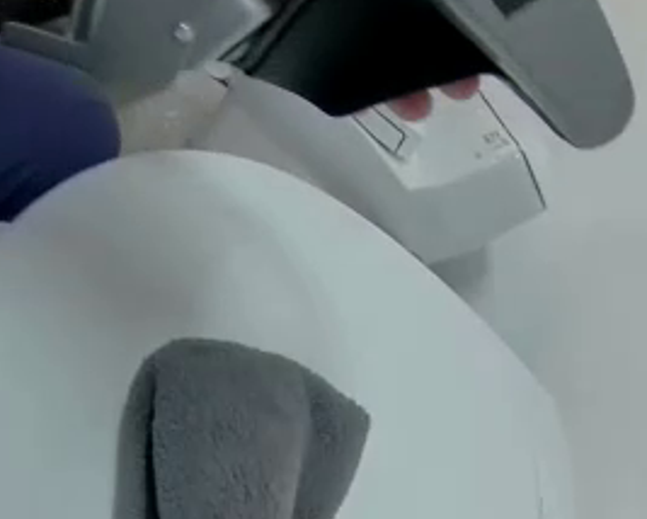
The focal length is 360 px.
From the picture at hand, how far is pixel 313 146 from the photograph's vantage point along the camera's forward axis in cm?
81.1

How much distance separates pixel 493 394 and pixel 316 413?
0.306 m

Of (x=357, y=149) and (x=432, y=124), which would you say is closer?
(x=357, y=149)

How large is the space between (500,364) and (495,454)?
0.119 metres

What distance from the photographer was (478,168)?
0.769m

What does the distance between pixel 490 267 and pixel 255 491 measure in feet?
3.491

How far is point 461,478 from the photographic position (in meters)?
0.238

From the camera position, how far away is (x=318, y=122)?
760mm

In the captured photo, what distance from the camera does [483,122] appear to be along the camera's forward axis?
87.6 cm

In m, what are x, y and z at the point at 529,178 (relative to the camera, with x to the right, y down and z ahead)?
(0.413, -0.179, 0.760)

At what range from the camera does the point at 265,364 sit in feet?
0.333

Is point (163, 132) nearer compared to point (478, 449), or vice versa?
point (478, 449)

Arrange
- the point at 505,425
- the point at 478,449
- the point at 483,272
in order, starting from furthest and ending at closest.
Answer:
the point at 483,272 > the point at 505,425 > the point at 478,449

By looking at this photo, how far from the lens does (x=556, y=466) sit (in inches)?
16.83

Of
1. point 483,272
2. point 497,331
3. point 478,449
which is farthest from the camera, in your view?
point 483,272

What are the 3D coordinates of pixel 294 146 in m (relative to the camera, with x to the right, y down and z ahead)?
(-0.057, -0.246, 0.833)

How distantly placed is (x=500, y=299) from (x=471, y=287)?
0.354 feet

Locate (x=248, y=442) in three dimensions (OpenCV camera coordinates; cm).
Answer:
(-1.9, 4.7, 8.6)

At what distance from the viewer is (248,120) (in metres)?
0.831

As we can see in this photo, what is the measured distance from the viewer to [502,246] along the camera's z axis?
105.0cm

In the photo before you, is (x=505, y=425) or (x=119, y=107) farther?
(x=119, y=107)

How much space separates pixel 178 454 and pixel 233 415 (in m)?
0.019

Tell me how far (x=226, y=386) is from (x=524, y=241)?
3.538 feet
